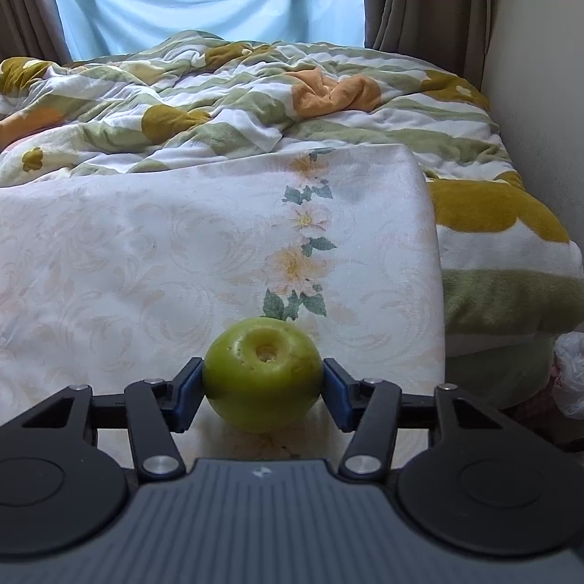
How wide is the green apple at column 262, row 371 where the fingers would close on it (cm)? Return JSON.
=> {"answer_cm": 4.4}
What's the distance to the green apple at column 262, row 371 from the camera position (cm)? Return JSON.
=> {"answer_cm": 11.3}
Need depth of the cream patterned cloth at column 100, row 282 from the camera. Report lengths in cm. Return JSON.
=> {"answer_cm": 21.6}
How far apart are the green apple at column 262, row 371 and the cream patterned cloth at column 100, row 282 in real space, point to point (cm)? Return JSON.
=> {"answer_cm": 15.3}
